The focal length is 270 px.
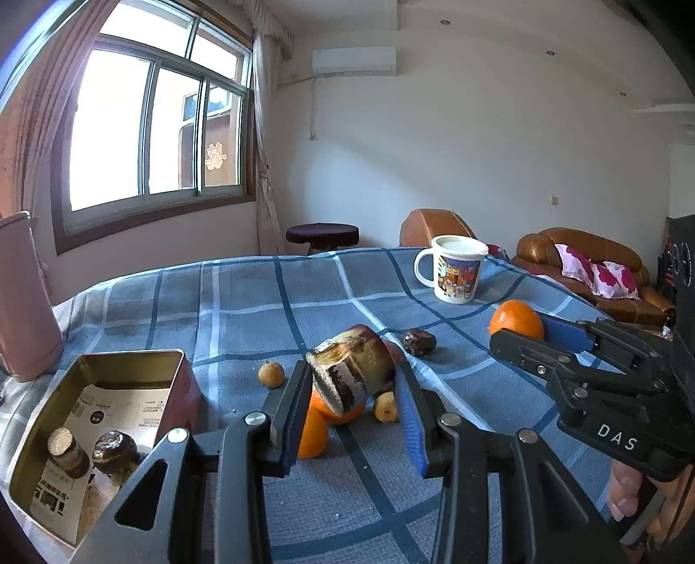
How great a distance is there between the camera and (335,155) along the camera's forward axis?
90.06 inches

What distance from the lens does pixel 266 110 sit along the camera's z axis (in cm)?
185.3

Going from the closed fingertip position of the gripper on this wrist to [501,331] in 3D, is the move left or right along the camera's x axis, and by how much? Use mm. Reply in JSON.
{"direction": "right", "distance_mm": 86}

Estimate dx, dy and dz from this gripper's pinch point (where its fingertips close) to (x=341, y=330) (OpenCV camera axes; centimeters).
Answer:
(-1.0, 0.5, 20.8)

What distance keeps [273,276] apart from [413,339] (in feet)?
0.796

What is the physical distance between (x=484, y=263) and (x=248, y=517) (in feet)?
1.793

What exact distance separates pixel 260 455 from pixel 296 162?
2.731 m

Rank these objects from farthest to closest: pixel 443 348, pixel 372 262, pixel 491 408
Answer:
1. pixel 372 262
2. pixel 443 348
3. pixel 491 408

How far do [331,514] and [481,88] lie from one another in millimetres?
3016

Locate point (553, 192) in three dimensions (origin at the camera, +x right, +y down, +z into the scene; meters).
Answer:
(2.115, -1.110, 2.008)

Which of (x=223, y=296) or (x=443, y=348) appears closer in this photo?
(x=443, y=348)

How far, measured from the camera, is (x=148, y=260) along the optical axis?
1119 millimetres

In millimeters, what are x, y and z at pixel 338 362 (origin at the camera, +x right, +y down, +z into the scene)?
(-5, 25, 105)

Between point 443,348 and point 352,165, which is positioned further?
point 352,165

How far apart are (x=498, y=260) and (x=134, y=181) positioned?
65.15 inches

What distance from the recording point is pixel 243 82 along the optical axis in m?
1.672

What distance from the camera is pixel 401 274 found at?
18.67 inches

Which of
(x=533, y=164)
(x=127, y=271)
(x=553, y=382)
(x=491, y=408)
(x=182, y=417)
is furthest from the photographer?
(x=533, y=164)

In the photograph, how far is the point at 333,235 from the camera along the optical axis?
2081 millimetres

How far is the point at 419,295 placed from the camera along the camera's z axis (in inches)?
17.88

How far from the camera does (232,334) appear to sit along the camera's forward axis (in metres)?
0.305

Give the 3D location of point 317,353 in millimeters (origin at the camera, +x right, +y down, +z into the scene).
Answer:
(-14, 23, 112)

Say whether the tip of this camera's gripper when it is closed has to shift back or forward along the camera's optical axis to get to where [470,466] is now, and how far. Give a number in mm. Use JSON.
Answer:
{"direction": "back", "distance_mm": 75}

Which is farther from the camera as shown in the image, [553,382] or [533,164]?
[533,164]

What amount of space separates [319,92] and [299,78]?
279 mm

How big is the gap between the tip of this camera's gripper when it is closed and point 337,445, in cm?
9.1

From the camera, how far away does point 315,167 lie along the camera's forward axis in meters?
2.359
